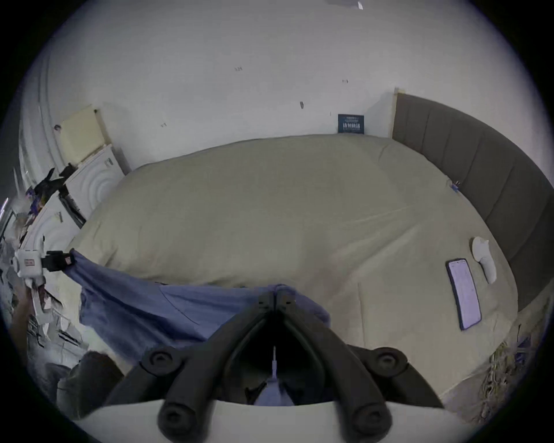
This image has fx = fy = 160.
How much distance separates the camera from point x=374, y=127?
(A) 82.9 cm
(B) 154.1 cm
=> A
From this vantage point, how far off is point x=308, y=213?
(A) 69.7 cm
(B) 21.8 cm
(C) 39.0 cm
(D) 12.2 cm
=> C
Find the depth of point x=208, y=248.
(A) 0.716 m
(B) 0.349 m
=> B
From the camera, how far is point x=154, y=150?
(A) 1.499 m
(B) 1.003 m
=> B
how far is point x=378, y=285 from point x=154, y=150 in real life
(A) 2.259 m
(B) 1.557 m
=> B
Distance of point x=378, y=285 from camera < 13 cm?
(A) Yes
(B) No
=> B
